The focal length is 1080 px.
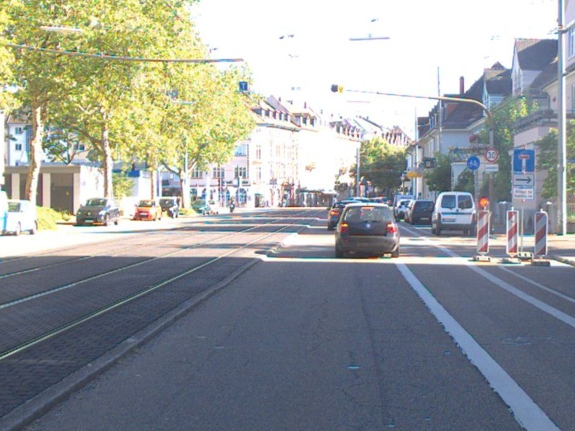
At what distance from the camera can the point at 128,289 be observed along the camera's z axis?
1707 centimetres

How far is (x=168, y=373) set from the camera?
965cm

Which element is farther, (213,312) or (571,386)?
(213,312)

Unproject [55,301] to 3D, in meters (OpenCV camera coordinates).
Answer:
(-3.21, 1.14, 15.38)

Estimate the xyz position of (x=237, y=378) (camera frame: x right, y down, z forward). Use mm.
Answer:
(-420, 1326, 9324)

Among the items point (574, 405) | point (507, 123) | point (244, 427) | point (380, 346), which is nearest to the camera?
point (244, 427)

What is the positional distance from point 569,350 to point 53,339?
5288 millimetres

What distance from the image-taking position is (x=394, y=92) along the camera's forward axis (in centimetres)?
4455

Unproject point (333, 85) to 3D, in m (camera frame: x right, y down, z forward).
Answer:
(1.89, -5.02, 43.73)

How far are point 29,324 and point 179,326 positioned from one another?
1714 millimetres

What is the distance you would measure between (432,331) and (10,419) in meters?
6.33

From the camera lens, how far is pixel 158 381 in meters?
9.25

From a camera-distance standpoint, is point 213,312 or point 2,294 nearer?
point 213,312

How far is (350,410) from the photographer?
25.7 feet

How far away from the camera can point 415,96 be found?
44759 millimetres

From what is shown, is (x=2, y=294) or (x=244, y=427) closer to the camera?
(x=244, y=427)

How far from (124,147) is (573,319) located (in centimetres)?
6238

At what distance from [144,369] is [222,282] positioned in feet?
29.3

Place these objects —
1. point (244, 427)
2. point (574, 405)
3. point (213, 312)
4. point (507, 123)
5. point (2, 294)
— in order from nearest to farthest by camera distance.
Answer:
point (244, 427) < point (574, 405) < point (213, 312) < point (2, 294) < point (507, 123)

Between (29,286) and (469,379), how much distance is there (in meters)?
10.2

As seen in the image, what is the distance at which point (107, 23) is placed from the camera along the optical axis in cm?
4950

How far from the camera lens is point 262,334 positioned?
40.4 feet

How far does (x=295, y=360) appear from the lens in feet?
33.6
